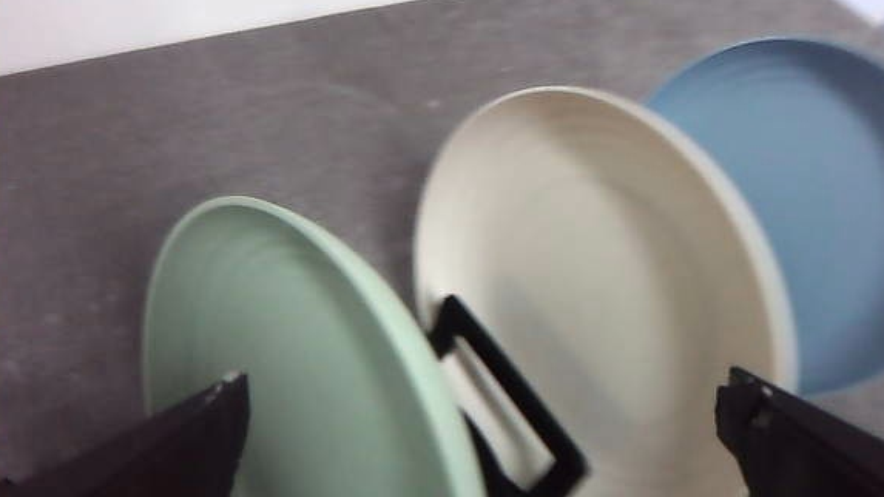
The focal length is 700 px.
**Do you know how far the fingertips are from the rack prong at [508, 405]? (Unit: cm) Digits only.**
23.7

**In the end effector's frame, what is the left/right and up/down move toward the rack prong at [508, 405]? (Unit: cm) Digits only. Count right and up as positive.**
[0.9, -12.6]

